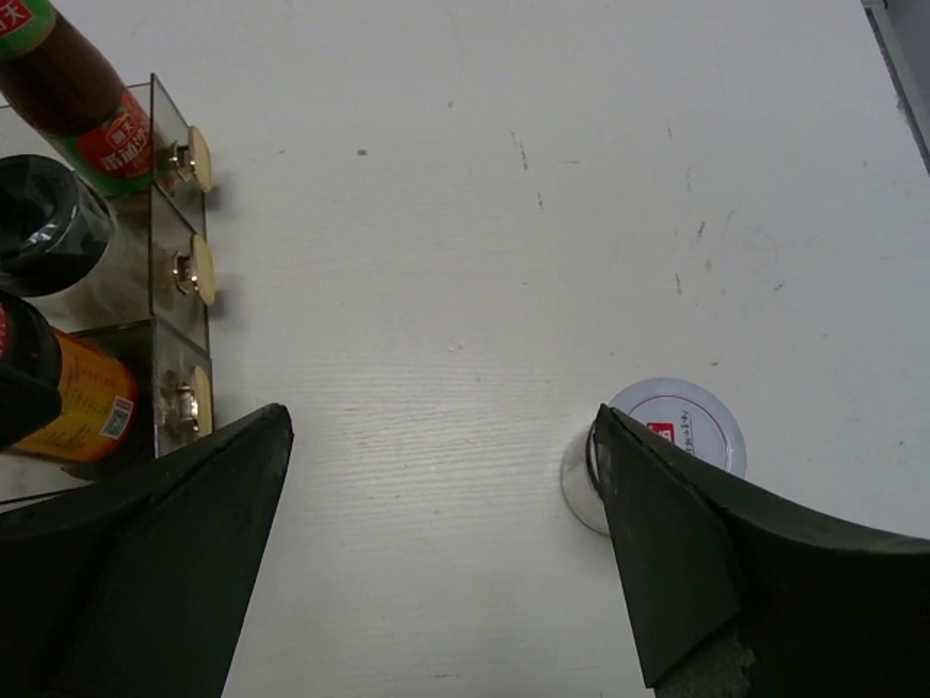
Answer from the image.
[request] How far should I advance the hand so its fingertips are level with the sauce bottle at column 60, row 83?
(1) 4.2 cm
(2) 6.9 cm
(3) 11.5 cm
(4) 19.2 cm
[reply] (4) 19.2 cm
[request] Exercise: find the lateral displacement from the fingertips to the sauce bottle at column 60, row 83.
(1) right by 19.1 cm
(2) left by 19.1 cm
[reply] (2) left by 19.1 cm
